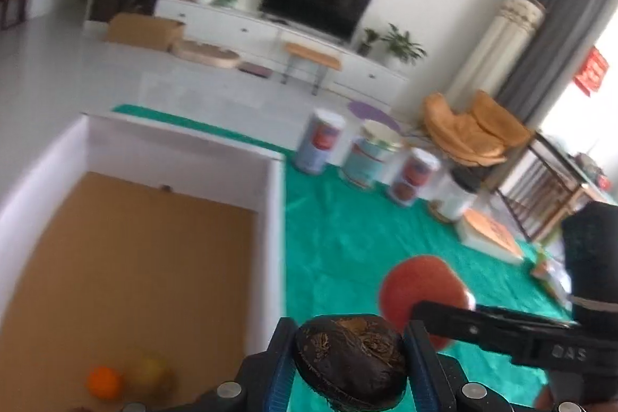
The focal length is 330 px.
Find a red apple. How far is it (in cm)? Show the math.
Pixel: (425, 276)
Edges: (378, 304), (458, 277)
Span in pixels = √((458 - 378)² + (304 - 277)²) = 84 px
True span ≈ 5.8 cm
Distance from the camera = focal length · true span / span in pixels = 330 · 5.8 / 84 = 22.8 cm
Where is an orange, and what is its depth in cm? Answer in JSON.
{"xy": [103, 382], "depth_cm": 20.4}
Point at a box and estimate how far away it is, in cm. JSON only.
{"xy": [133, 29], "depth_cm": 172.6}
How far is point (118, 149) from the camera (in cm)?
35.5
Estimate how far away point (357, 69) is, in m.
2.489
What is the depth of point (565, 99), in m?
2.069
